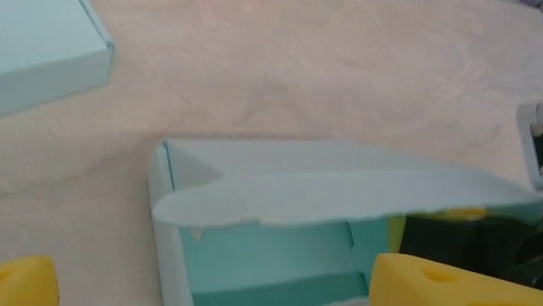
how far do I still have to push forward to be even with the paper box @ [267, 261]
Report lengths in cm.
=> 15.4
For alignment with the paper box @ [267, 261], would you move the gripper left or right?
=> right
